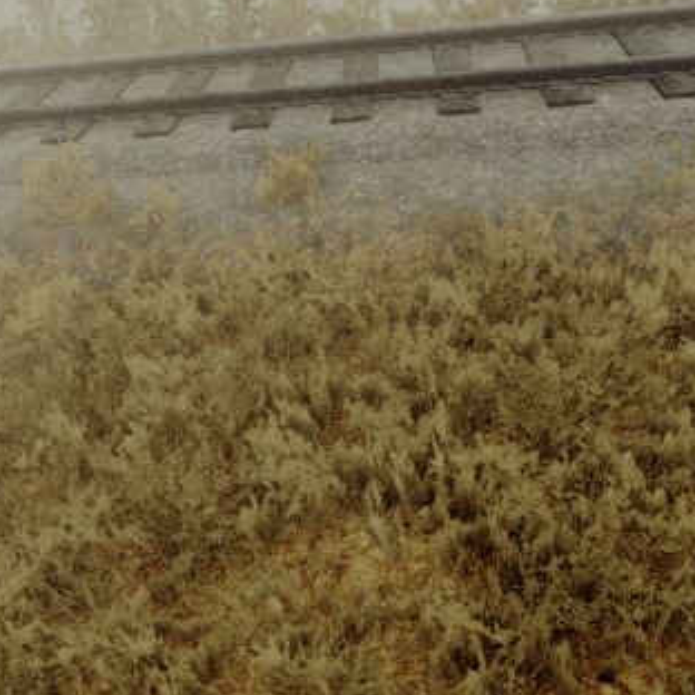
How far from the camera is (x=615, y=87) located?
680cm

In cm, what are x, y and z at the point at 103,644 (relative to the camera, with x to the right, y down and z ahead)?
(-103, 124, 294)

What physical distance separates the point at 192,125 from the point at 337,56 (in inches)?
85.6

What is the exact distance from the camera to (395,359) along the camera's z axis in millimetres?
4738

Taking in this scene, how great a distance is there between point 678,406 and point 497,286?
1.44m

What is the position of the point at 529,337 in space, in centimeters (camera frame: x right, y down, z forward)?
(115, -7, 465)

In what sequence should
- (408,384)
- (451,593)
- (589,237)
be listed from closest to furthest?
(451,593) → (408,384) → (589,237)

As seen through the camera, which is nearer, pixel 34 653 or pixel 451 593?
pixel 34 653

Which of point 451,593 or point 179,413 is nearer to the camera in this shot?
point 451,593

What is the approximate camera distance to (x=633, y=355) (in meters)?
4.14

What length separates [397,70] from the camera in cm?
784

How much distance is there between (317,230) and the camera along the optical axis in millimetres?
5682

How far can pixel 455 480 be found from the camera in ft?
12.7

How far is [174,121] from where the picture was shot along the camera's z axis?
7.08 m

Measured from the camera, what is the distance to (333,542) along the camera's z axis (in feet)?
12.1

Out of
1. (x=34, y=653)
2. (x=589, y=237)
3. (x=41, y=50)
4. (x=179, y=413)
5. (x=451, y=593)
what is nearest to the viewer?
(x=34, y=653)

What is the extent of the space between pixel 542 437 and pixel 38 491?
3.04 metres

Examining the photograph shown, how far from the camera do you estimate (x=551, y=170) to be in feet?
19.4

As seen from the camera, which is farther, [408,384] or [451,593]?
[408,384]

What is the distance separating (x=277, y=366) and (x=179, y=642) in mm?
1880

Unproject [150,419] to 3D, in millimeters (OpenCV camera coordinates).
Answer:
(-1211, 438, 4286)

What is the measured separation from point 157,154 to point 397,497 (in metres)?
4.35

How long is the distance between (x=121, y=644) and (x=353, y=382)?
6.66 ft
